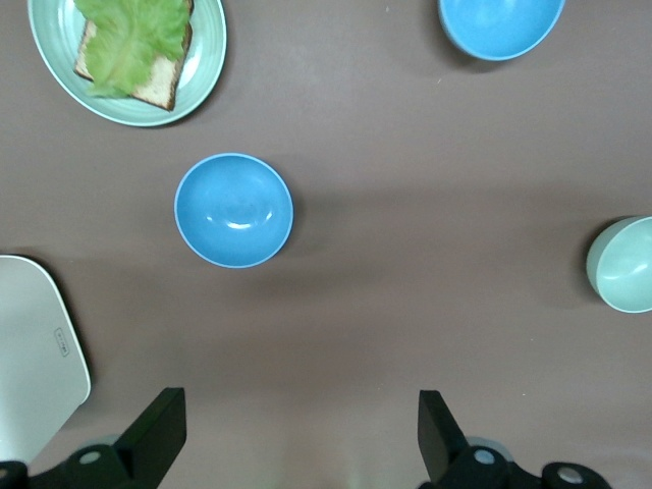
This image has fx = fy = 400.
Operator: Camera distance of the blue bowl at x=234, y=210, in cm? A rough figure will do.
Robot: 48 centimeters.
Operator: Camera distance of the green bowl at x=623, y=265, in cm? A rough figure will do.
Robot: 56 centimeters.
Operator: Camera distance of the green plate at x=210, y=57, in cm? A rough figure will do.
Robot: 44 centimeters.
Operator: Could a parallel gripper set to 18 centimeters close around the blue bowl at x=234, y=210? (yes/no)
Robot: Yes.
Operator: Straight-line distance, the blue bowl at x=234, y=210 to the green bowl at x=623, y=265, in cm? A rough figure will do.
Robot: 55 centimeters.
